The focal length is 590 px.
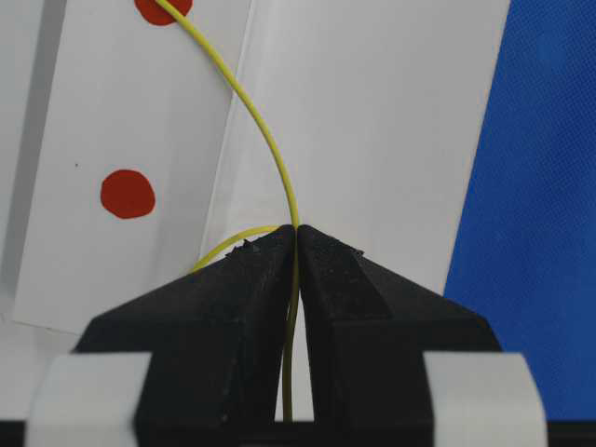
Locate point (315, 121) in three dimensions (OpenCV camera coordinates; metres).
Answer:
(0.009, -0.034, 0.203)

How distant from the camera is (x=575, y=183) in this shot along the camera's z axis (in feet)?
0.708

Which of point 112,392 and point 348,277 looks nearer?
point 112,392

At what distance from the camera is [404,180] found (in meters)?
0.209

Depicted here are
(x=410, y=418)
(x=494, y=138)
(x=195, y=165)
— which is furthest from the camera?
(x=494, y=138)

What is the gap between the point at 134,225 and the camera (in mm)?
184

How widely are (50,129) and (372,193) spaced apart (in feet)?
0.353

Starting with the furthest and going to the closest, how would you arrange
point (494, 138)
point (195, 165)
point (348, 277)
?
point (494, 138), point (195, 165), point (348, 277)

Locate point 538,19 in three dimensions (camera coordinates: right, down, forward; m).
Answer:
(0.089, -0.071, 0.209)

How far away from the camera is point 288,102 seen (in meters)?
0.202

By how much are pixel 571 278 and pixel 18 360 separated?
0.200 metres

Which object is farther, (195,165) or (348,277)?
(195,165)

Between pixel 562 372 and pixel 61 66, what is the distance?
20.6 centimetres

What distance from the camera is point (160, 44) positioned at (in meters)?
0.177

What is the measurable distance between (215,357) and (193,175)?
0.390ft

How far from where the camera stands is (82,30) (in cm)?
17.5

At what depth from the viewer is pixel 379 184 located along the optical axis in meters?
0.208

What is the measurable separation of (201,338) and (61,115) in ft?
0.422

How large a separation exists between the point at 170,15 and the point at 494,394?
0.148 metres

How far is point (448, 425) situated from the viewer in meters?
0.062

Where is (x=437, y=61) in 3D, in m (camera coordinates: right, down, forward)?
(0.052, -0.055, 0.205)

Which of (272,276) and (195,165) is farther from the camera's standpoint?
(195,165)

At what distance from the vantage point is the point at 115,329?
0.075 meters
